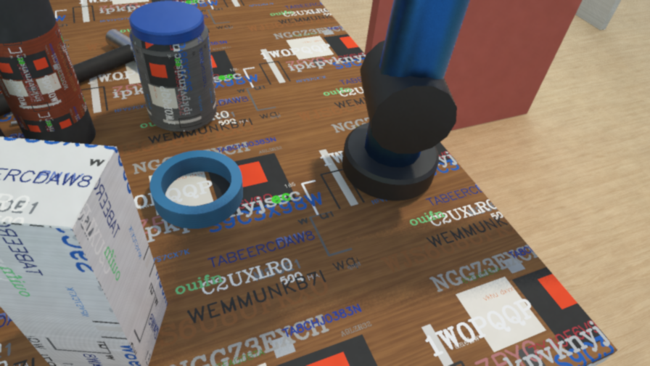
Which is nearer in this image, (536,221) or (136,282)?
(136,282)

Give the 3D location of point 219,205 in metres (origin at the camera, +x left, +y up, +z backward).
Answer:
(0.112, -0.024, -0.489)

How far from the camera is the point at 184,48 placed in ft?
1.701

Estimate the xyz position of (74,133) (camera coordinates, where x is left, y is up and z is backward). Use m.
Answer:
(0.296, 0.059, -0.544)

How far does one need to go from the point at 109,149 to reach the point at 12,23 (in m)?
0.253

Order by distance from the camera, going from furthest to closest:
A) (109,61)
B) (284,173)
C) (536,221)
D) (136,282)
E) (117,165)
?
(536,221) → (109,61) → (284,173) → (136,282) → (117,165)

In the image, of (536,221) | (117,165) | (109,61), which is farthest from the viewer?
(536,221)

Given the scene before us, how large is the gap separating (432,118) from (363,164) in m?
0.103

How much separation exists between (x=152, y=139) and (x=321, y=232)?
25.6cm

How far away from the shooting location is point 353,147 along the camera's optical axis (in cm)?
55.5

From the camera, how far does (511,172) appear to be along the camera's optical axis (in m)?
1.780

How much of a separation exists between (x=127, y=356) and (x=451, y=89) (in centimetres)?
160.7

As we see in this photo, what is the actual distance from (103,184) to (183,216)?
0.206 m

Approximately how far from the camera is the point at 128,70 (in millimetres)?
690

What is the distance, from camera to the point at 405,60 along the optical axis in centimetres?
44.0

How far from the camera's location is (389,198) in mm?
538

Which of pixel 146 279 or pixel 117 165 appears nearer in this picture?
pixel 117 165

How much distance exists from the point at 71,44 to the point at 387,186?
1.833 ft

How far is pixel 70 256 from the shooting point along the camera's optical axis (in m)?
0.263

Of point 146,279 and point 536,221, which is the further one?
point 536,221

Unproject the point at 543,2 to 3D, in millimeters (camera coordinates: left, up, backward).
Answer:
(-770, 635, -1620)

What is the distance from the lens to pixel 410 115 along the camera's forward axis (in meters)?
0.464

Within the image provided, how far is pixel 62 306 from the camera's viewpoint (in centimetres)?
30.6
